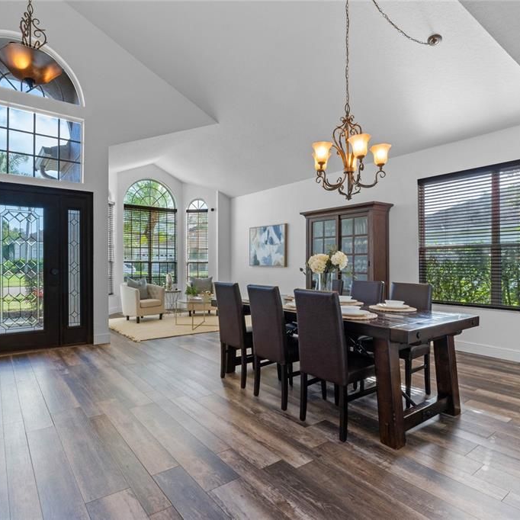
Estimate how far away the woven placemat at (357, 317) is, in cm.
243.6
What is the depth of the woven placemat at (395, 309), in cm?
286.2
